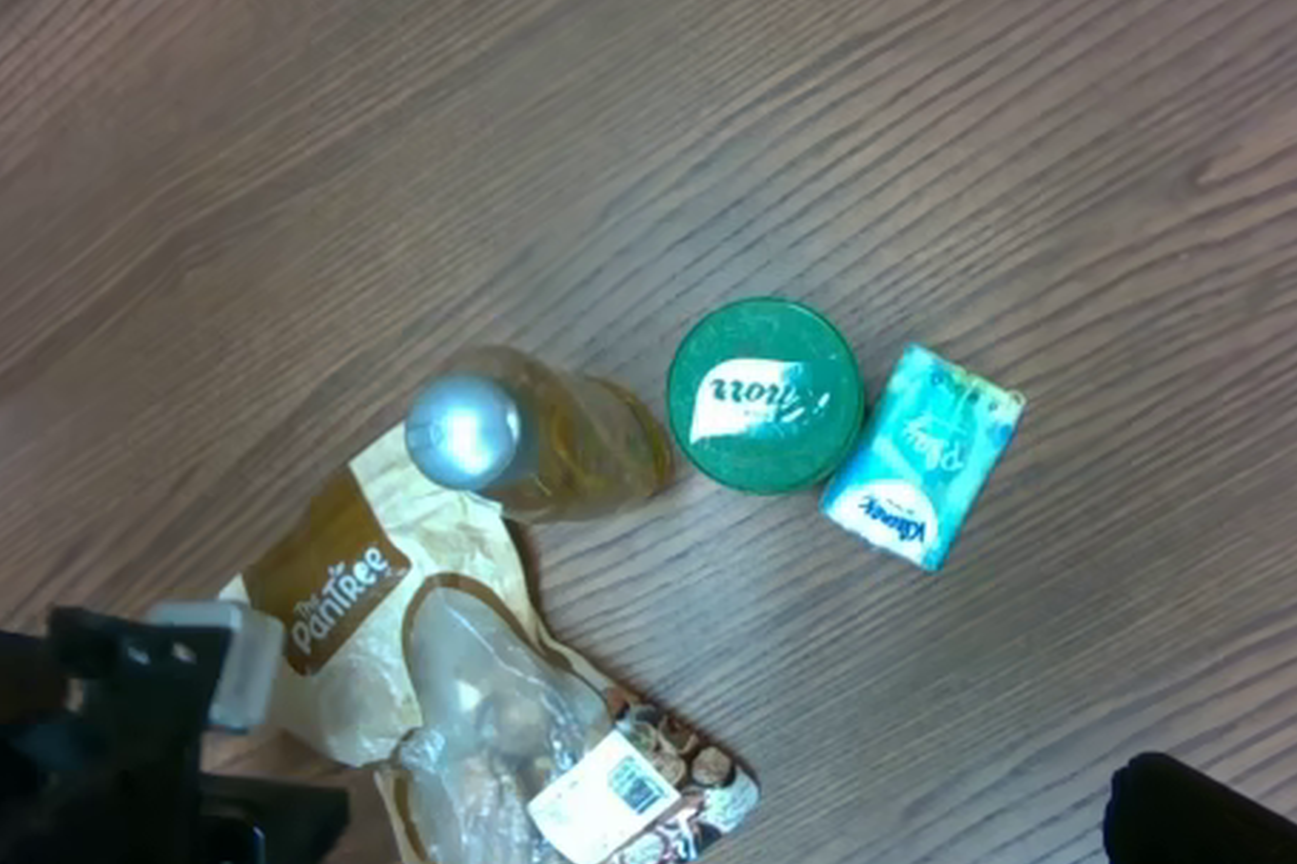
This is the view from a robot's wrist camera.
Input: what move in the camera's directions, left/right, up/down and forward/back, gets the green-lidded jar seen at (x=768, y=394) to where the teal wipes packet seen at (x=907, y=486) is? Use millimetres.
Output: right: 59; down: 31; forward: 52
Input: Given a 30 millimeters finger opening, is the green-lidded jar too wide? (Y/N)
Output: Y
